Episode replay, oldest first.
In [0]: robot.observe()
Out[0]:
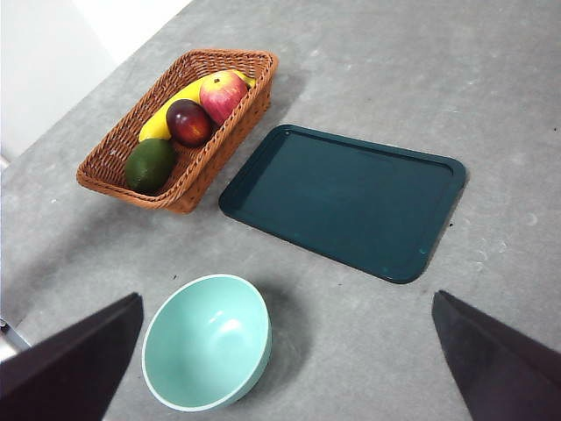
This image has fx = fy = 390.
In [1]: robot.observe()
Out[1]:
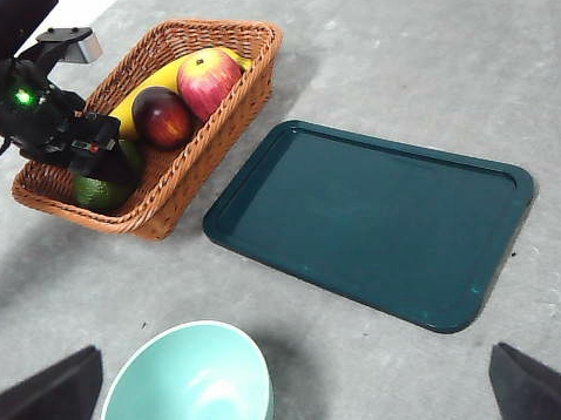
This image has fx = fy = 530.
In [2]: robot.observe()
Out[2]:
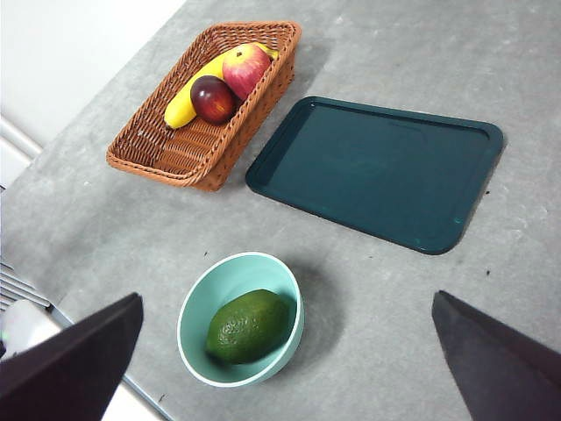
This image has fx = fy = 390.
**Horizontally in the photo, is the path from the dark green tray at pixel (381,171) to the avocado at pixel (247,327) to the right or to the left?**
left

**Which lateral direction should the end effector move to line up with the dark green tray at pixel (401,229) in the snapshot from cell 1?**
right

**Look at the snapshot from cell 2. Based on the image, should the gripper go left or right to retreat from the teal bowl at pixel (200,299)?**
right

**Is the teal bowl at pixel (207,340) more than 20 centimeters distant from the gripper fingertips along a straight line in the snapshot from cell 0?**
yes

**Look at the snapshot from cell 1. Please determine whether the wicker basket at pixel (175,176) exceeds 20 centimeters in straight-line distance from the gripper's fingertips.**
yes

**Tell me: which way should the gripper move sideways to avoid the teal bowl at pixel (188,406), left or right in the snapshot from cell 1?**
right

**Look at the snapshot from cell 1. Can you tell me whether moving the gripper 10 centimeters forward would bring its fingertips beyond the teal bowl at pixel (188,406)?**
no

